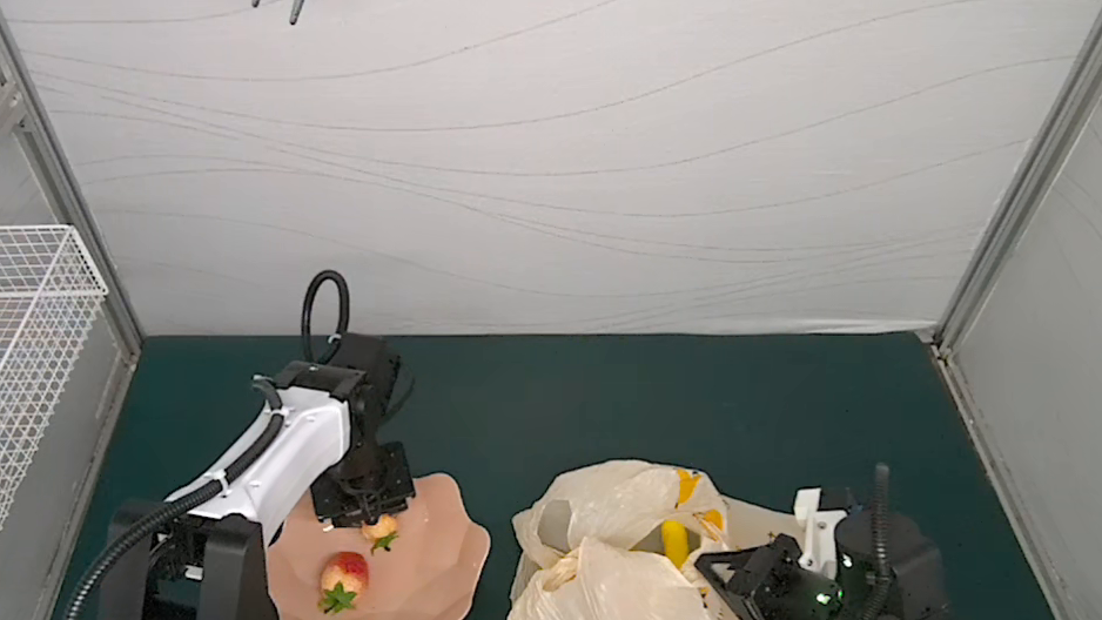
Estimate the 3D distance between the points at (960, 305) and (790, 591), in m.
0.732
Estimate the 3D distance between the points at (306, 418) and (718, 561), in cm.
39.0
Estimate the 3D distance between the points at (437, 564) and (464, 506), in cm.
7.3
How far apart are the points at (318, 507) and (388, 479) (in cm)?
7.4
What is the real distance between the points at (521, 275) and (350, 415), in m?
0.557
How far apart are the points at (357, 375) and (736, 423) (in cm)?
61.9
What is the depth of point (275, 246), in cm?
116.2
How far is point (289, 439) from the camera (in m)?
0.631
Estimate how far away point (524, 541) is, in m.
0.990
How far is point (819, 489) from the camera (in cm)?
77.1
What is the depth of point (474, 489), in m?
1.006
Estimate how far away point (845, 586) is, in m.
0.625
